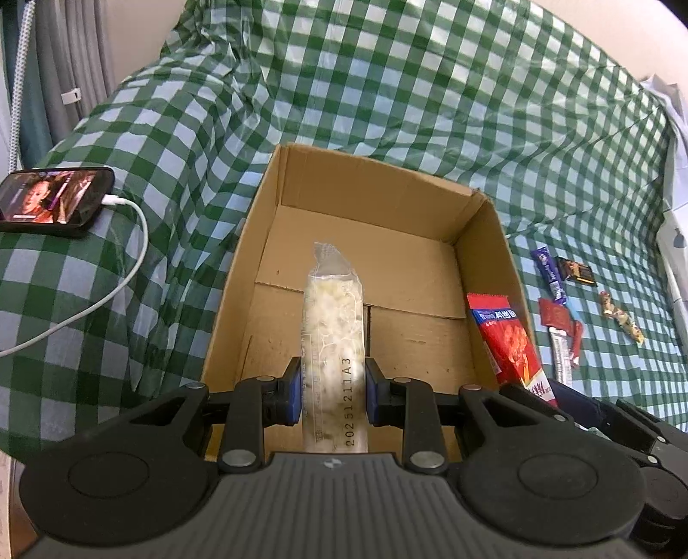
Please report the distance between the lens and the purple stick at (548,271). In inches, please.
19.4 in

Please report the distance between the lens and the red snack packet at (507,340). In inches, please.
7.1 in

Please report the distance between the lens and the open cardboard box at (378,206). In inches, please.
16.4 in

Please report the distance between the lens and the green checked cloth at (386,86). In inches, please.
19.8 in

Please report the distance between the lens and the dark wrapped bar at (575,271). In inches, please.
20.0 in

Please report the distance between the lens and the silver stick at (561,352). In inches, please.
16.1 in

